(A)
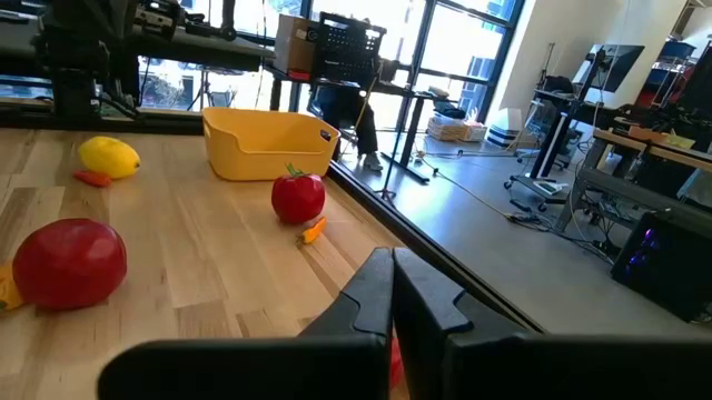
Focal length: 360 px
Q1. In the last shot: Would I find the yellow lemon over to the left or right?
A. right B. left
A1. B

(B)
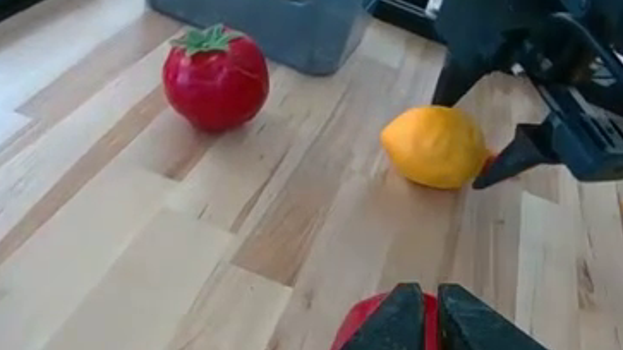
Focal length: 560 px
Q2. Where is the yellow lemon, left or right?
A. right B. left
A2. A

